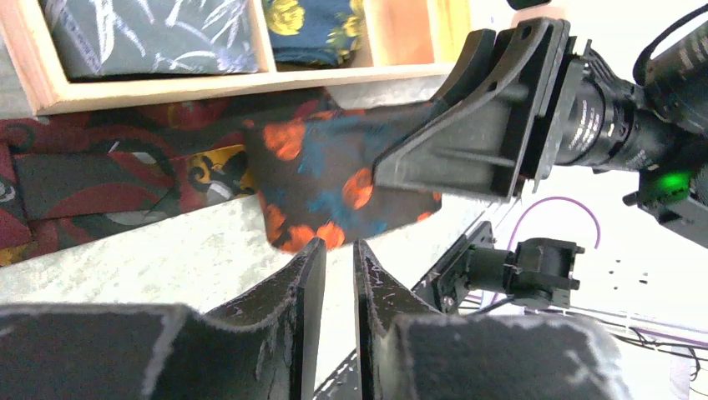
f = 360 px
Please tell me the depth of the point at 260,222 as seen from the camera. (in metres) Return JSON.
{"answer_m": 0.28}

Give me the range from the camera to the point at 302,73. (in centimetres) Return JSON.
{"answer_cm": 24}

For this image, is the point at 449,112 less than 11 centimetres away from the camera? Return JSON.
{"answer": false}

